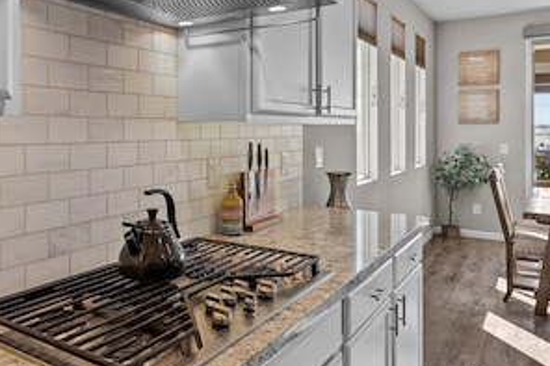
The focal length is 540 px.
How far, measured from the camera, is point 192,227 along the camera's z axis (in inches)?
80.0

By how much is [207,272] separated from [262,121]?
61 cm

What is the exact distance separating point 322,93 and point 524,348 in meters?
2.26

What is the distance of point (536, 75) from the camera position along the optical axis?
681 cm

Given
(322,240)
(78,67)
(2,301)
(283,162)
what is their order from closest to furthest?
(2,301), (78,67), (322,240), (283,162)

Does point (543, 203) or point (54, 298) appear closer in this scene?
point (54, 298)

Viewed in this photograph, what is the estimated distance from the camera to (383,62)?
473 centimetres

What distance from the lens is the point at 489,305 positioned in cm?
441

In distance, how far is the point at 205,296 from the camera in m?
1.35

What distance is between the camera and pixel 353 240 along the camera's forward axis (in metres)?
2.11

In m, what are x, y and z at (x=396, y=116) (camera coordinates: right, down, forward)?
(1.07, -0.64, 5.30)

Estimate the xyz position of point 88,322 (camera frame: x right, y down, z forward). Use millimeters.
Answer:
(-403, 299, 1124)

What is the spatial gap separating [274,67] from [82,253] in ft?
3.06

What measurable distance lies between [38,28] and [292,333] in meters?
0.97

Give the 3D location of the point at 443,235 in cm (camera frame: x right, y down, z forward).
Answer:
(187, 57, 692)

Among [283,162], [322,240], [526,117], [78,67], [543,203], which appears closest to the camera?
[78,67]

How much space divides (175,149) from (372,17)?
2.97 m

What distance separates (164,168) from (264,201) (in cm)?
62

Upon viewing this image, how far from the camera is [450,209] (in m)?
6.94

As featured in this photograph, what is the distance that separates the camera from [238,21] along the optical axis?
1.76 m

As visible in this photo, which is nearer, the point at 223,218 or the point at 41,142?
the point at 41,142

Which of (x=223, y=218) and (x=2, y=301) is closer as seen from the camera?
(x=2, y=301)

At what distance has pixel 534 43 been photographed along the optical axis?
21.5ft
